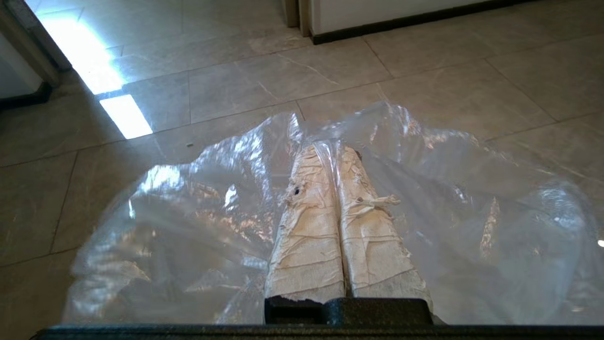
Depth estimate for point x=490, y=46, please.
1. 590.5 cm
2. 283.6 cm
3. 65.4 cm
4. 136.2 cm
4. 136.2 cm
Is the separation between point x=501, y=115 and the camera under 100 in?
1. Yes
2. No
1. Yes
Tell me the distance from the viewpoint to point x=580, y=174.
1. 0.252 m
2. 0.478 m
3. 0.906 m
3. 0.906 m
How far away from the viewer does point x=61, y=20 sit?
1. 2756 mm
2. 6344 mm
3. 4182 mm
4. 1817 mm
4. 1817 mm
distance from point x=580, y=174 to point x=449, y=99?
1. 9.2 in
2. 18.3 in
2. 18.3 in
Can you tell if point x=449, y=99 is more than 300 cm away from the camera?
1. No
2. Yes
1. No
